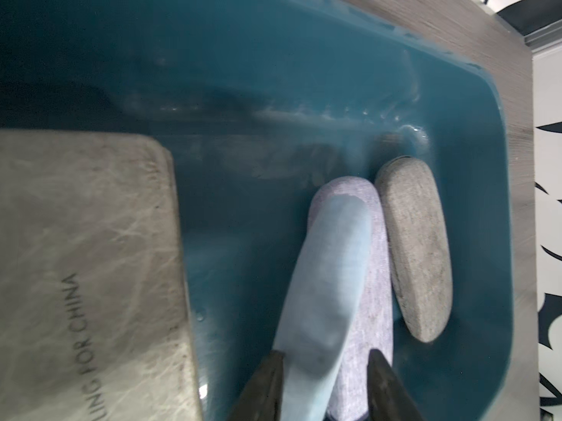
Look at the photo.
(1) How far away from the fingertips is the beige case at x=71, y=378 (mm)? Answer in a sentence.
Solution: Distance is 74 mm.
